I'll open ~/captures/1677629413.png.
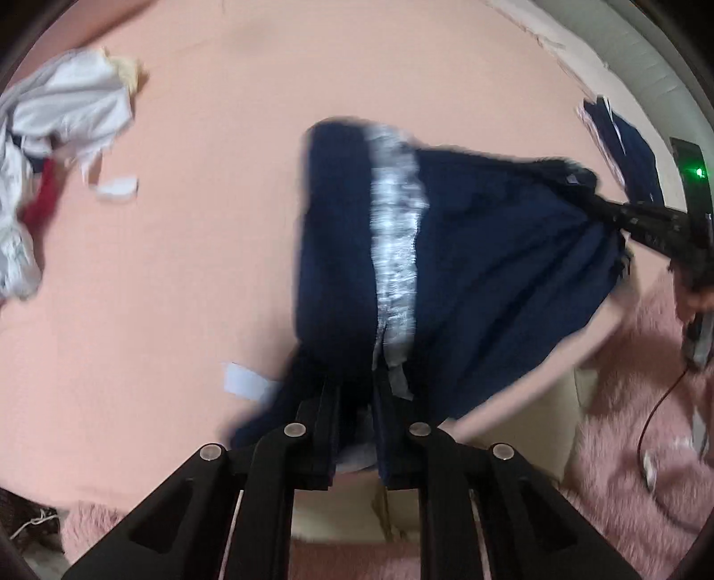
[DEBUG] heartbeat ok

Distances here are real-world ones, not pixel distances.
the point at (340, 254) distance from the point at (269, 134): 11.6 centimeters.
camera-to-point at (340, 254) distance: 13.0 centimeters.
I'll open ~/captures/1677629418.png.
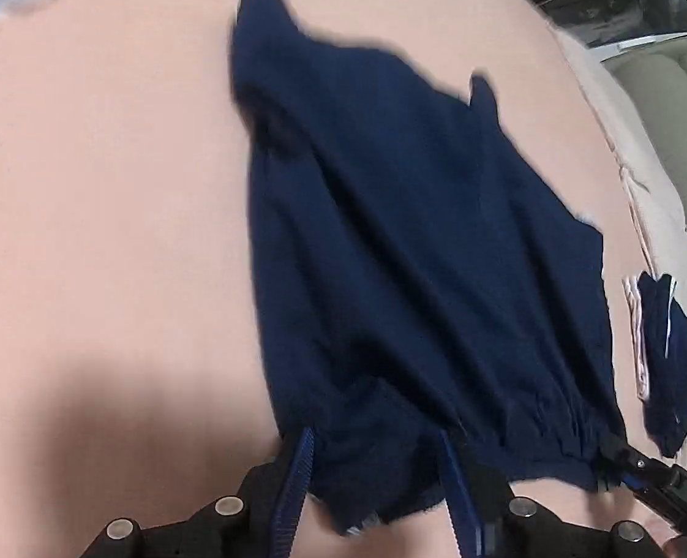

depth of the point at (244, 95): 13.7 centimeters.
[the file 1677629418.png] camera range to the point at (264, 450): 10.4 centimeters.
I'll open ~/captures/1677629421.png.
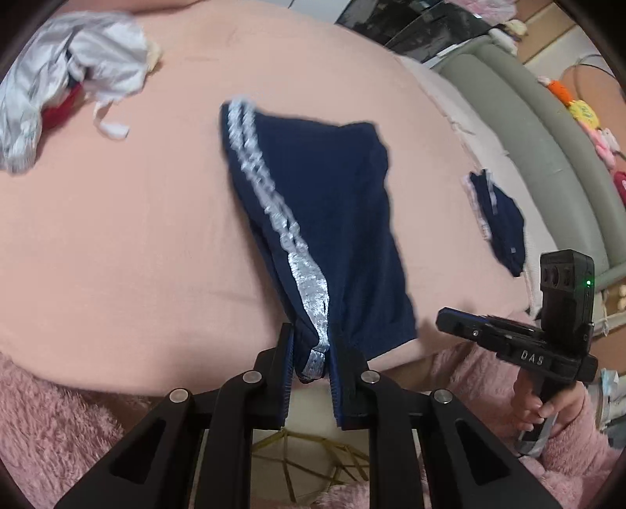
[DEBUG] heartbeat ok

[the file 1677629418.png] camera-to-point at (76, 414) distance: 8.0 centimeters.
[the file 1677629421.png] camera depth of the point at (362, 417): 6.0 centimeters.
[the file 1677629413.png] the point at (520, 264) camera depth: 14.3 centimeters.
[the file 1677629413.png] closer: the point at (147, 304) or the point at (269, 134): The point at (147, 304).
